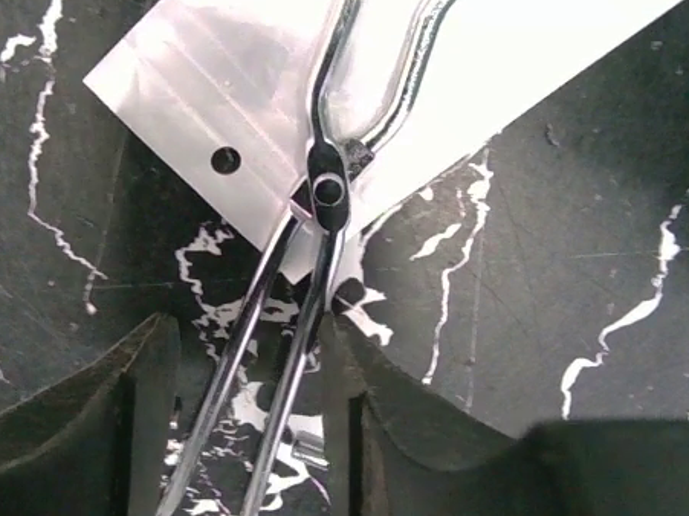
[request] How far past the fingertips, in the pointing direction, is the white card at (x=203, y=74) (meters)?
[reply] 0.023 m
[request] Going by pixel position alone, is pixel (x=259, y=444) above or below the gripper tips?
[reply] Below
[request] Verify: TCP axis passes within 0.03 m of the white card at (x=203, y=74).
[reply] No
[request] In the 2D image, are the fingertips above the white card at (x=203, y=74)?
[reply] No
